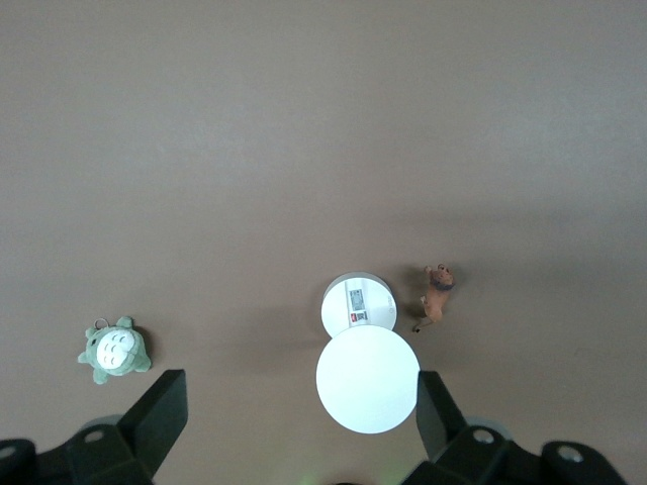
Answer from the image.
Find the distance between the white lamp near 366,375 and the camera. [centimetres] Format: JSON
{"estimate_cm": 44.3}
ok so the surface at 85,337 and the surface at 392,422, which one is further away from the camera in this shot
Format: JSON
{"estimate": "surface at 85,337"}
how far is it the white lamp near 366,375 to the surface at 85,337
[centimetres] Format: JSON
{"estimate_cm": 52.3}
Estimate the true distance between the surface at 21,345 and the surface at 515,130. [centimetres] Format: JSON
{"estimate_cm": 89.9}
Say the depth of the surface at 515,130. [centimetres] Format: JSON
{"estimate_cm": 58.6}
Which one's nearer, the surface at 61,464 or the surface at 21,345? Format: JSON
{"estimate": "surface at 61,464"}
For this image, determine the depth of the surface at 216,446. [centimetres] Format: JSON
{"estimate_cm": 71.0}
